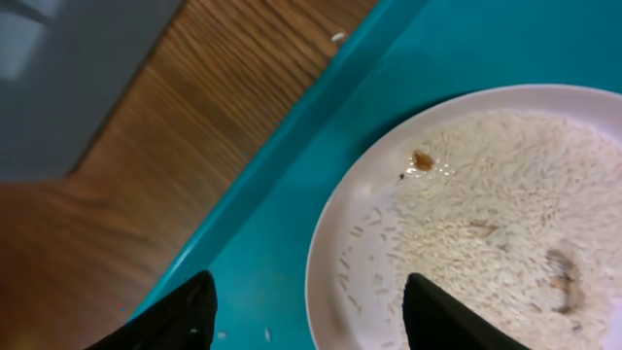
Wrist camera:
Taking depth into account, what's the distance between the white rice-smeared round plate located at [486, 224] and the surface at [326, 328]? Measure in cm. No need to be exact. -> Around 10 cm.
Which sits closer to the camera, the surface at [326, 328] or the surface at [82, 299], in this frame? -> Pretty sure it's the surface at [326, 328].
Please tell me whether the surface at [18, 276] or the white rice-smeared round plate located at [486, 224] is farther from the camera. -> The surface at [18, 276] is further away.
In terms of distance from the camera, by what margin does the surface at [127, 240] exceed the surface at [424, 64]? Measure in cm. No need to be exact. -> 5 cm more distance.
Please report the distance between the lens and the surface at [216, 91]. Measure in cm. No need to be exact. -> About 18 cm.
